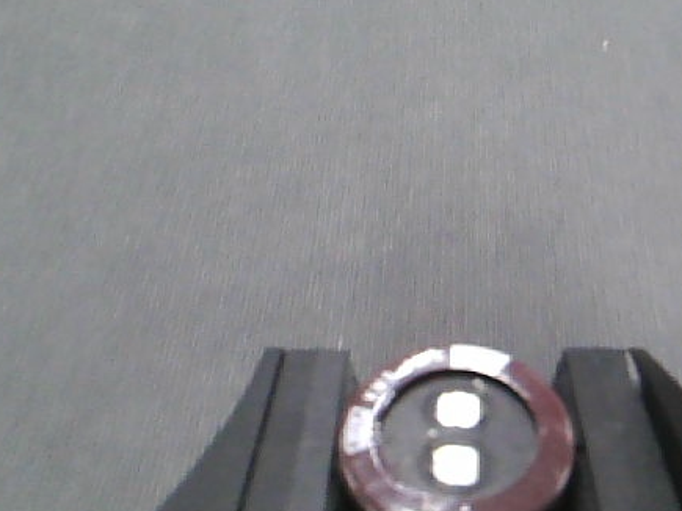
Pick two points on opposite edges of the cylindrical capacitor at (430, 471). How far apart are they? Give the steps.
Real size ≈ 2.5 cm
Edges: (341, 471), (569, 471)
Apparent size = 569 − 341 = 228 px
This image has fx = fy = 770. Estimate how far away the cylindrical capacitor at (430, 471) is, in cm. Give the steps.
Distance from the camera = focal length × real size ÷ apparent size = 770 × 2.5 ÷ 228 = 8.4 cm
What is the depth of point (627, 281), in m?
0.331
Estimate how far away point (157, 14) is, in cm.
40.9
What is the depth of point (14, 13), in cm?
40.2
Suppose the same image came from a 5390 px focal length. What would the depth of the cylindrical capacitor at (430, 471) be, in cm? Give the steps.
Distance from the camera = focal length × real size ÷ apparent size = 5390 × 2.5 ÷ 228 = 59.1 cm
